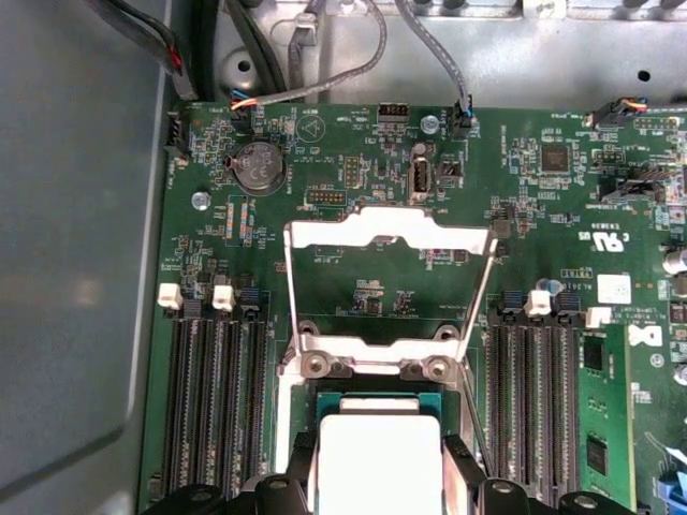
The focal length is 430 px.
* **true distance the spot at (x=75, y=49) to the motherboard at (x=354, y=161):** 10.1 centimetres
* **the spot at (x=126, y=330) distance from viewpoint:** 15.7 centimetres
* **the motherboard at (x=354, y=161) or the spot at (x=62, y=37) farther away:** the motherboard at (x=354, y=161)
